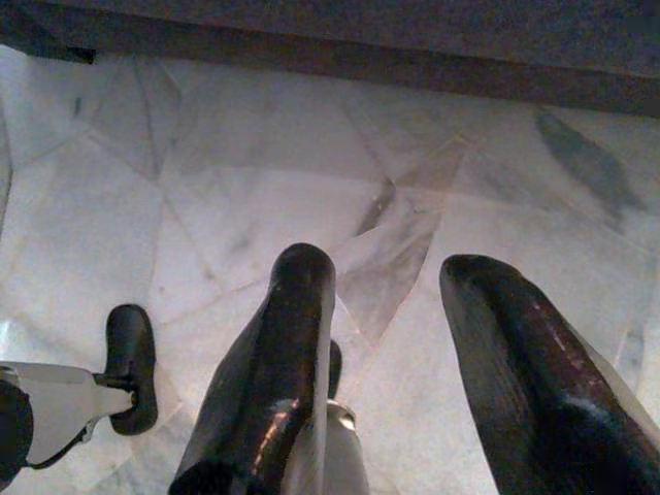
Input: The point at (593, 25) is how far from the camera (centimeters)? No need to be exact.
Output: 36
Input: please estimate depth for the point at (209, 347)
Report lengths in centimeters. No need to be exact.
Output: 66
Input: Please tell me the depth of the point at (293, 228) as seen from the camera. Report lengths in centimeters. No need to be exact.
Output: 68
